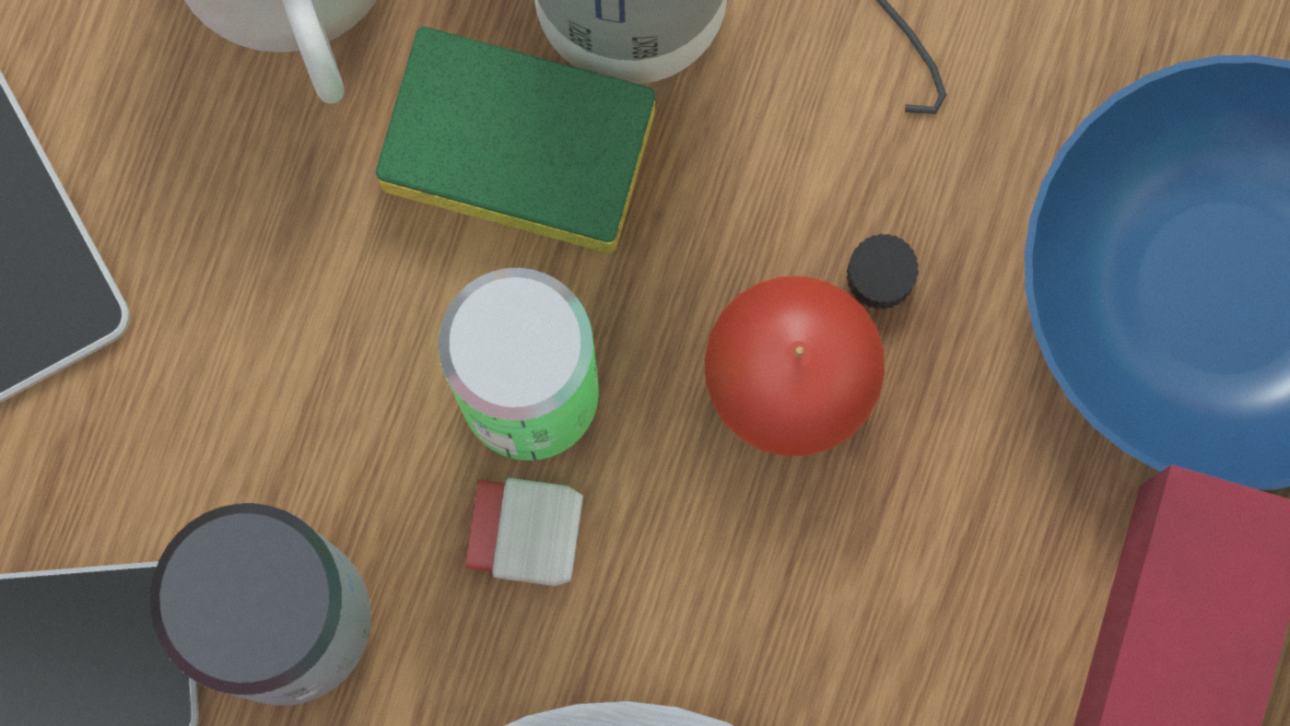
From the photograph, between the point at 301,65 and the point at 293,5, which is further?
the point at 301,65

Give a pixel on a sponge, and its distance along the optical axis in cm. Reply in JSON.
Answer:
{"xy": [516, 139], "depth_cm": 118.6}

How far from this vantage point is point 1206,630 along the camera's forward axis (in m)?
1.117

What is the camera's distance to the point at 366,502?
1197 millimetres

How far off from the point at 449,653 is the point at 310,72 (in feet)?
0.745

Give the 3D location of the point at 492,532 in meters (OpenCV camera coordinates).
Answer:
(-0.058, 0.064, 1.186)

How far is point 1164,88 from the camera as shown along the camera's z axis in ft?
3.879

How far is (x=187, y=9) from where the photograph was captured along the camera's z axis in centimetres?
122.4

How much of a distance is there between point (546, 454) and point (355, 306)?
0.097 m

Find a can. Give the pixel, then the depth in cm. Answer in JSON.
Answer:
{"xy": [521, 362], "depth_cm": 106.9}

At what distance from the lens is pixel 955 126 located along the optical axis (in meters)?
1.217

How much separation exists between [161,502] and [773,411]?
0.241m

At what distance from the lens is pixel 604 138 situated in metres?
1.186

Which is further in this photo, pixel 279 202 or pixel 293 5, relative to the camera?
pixel 279 202

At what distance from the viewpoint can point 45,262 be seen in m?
1.202

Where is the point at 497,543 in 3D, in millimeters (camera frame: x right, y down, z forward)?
(-56, 68, 1183)

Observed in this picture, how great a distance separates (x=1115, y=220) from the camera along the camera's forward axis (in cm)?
120.4

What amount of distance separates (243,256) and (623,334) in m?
0.150
